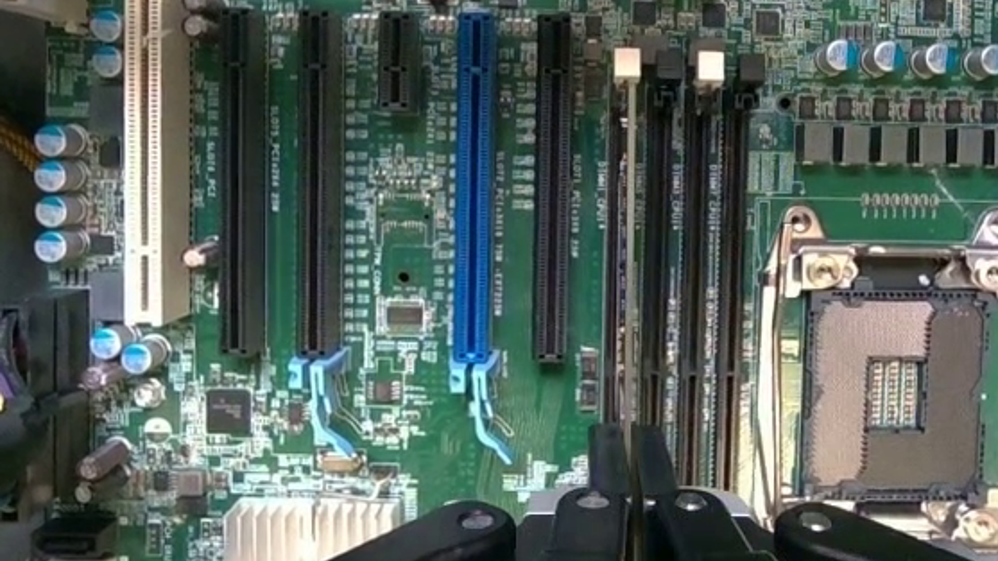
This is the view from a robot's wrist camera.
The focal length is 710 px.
Placing a thin print of this photo face up on a lightbox and looking down, which side would the empty CPU socket appear on: left or right? right
Is the empty CPU socket lost if only the left half of the frame is kept? yes
